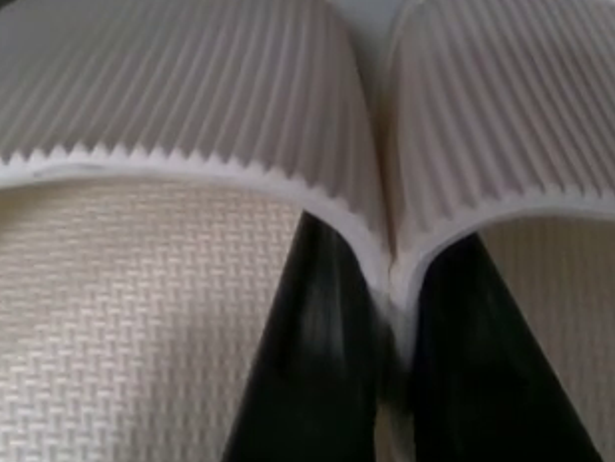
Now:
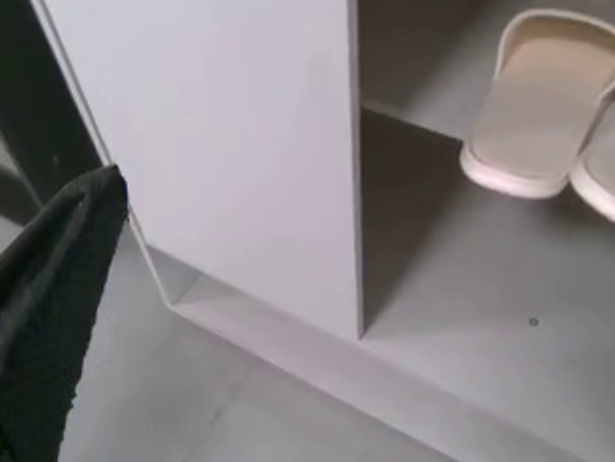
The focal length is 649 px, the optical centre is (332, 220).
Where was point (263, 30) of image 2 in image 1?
out of view
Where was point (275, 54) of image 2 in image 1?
out of view
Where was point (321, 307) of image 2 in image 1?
out of view
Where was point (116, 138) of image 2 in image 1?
out of view
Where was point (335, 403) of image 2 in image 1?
out of view
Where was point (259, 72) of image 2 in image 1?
out of view
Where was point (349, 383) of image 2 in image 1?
out of view
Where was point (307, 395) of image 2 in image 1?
out of view
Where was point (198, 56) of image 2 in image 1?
out of view
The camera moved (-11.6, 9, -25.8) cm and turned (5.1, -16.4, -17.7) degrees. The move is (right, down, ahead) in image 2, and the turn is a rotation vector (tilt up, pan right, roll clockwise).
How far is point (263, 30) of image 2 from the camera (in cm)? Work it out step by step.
Same point in image 1: out of view, so can't triangulate
Depth ~ 38.9 cm
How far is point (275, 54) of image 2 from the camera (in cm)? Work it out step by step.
Same point in image 1: out of view, so can't triangulate
Depth ~ 39.7 cm
